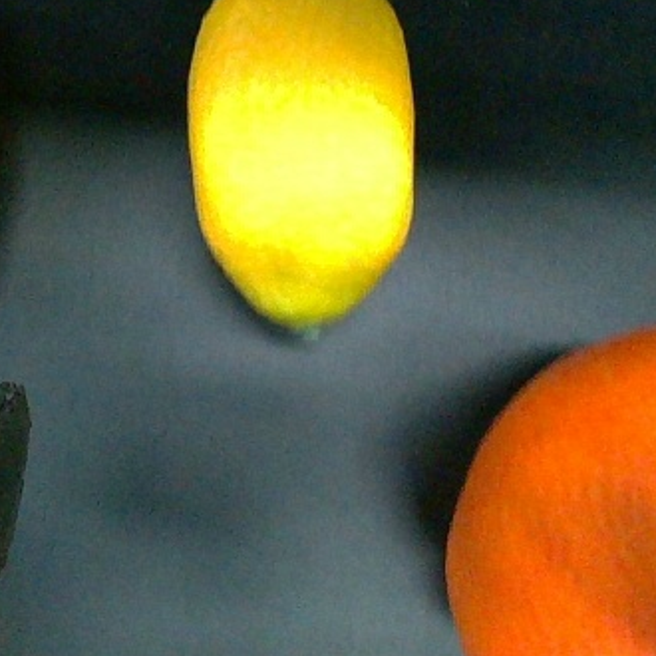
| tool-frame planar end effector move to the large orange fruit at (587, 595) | right: 1.6 inches, down: 1.5 inches |
